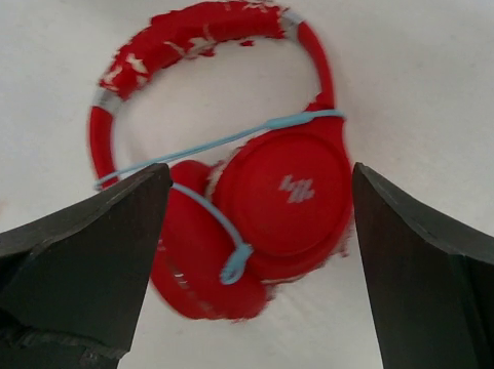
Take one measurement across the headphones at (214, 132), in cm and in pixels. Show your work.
True size ≈ 19.4 cm
Endpoints: (179, 10), (265, 305)
Apparent size = √((265 - 179)² + (305 - 10)²) = 307 px
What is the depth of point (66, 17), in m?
0.324
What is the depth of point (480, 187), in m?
0.245
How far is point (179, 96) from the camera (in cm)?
29.4
